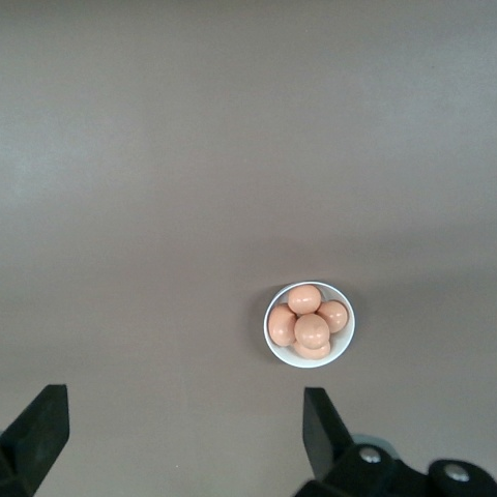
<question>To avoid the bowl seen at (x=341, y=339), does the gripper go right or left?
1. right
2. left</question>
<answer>2. left</answer>
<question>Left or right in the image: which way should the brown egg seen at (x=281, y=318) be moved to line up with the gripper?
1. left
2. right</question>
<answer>1. left</answer>
